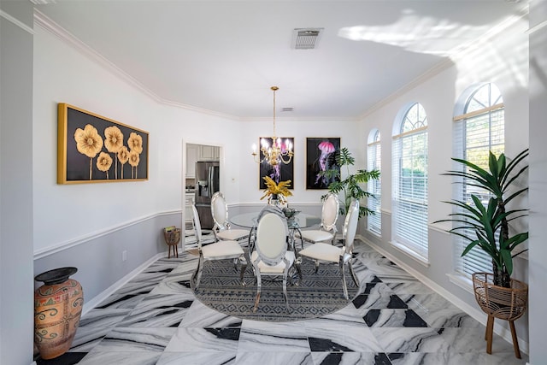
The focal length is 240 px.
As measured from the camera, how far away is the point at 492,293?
180 centimetres

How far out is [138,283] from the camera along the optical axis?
3068 mm

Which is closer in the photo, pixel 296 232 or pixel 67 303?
pixel 67 303

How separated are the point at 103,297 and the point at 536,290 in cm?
383

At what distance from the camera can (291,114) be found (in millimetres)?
5039

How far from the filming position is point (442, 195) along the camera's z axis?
2818mm

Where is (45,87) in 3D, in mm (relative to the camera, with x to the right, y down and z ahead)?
(-1925, -802, 2020)

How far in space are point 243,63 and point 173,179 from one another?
2.48m

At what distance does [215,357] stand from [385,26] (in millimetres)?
3029

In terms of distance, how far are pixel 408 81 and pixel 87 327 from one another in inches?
181

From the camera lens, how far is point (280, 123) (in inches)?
211

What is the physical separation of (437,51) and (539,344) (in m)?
2.59

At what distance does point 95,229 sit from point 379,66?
3.67 metres

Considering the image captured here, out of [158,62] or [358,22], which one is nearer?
[358,22]

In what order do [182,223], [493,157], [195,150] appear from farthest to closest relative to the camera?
[195,150]
[182,223]
[493,157]

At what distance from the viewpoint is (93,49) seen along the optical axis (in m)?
2.40

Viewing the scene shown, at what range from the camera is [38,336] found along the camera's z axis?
1.75m

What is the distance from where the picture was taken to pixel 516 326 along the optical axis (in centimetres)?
196

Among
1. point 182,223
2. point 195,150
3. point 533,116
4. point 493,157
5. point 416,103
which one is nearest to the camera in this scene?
point 533,116

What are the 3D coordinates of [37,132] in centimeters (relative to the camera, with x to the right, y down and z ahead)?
(-194, -41, 196)

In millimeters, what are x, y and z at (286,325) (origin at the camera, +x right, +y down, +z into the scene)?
(124, 1335, 2234)

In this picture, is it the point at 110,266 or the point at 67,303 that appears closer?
the point at 67,303

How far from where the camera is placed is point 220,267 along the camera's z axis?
3.67 metres
